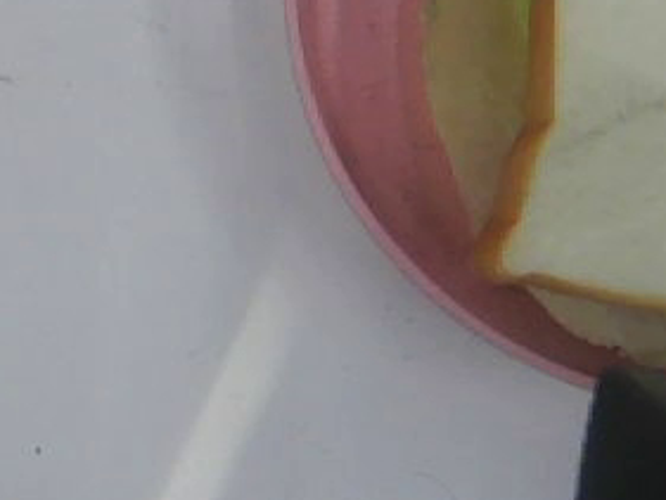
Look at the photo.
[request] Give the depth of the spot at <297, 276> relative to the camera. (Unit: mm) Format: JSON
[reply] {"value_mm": 322}
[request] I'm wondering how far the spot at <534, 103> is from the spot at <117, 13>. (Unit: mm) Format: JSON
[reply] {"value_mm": 116}
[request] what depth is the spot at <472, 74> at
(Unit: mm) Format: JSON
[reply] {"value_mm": 309}
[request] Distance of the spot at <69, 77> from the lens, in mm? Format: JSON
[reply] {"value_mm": 316}
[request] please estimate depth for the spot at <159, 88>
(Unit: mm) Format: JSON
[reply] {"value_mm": 320}
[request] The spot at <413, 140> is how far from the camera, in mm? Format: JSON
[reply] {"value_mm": 321}
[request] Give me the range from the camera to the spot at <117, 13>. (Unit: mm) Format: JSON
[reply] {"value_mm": 320}
